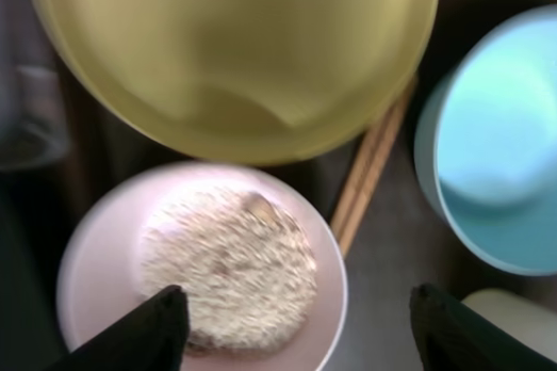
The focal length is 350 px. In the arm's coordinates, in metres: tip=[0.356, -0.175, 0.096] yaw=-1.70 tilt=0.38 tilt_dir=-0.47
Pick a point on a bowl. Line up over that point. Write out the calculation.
Bowl: pixel (524, 138)
Where the gripper would land: (270, 224)
Gap right in the picture ≈ 0.150 m
Gap up in the picture ≈ 0.050 m
Picture right, in the arm's axes = (cos(yaw), sin(yaw)) = (cos(-1.70), sin(-1.70)) = (-0.129, -0.992)
Picture up, in the arm's axes = (-sin(yaw), cos(yaw)) = (0.992, -0.129)
Move = gap right · picture right + gap up · picture up = 0.150 · (-0.129, -0.992) + 0.050 · (0.992, -0.129) = (0.030, -0.155) m
Target = tip + move = (0.356, -0.175) + (0.030, -0.155) = (0.386, -0.330) m
Distance to move = √(0.030² + (-0.155)²) = 0.158 m
Lined up already (within 0.02 m)? 0.158 ≥ 0.02, so no
